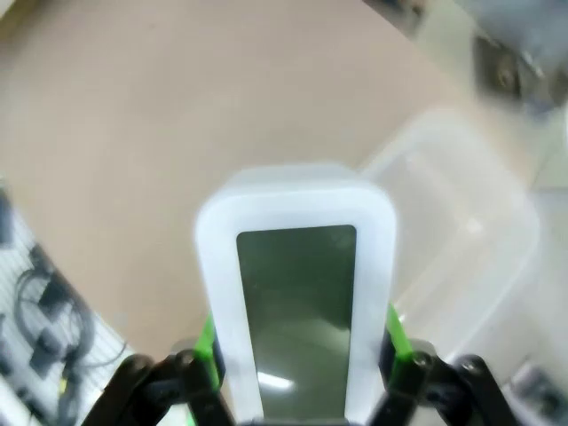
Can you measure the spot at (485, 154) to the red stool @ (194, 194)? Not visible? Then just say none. none
